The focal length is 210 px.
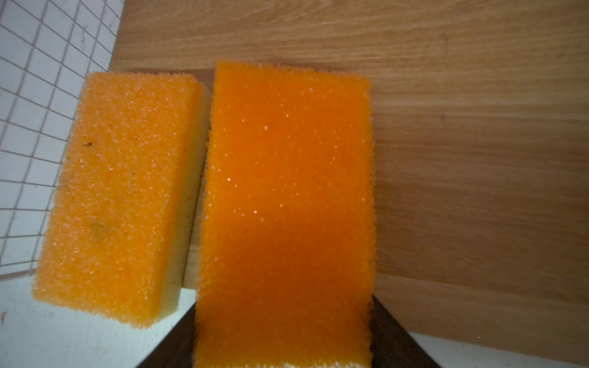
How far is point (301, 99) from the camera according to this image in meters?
0.083

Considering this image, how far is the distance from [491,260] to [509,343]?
0.032 m

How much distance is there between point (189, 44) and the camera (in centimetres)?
13.5

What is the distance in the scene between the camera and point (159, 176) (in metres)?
0.103

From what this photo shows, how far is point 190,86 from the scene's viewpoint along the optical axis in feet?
0.355

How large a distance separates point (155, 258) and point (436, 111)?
0.155 meters

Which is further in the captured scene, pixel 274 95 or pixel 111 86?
pixel 111 86

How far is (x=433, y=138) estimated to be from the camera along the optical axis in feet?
0.338

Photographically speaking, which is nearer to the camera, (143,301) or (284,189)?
(284,189)

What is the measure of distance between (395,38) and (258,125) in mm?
96

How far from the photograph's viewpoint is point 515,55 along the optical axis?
10.3 cm

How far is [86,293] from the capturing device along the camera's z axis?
101 millimetres

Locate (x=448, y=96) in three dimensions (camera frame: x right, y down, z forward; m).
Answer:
(0.084, -0.041, 0.105)

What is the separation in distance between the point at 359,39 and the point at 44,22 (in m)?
0.170

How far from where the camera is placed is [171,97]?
0.108m

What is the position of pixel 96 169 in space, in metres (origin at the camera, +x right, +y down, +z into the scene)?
(-0.098, -0.007, 0.108)

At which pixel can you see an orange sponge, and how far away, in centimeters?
(287, 206), 7.4 centimeters

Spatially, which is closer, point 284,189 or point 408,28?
point 284,189
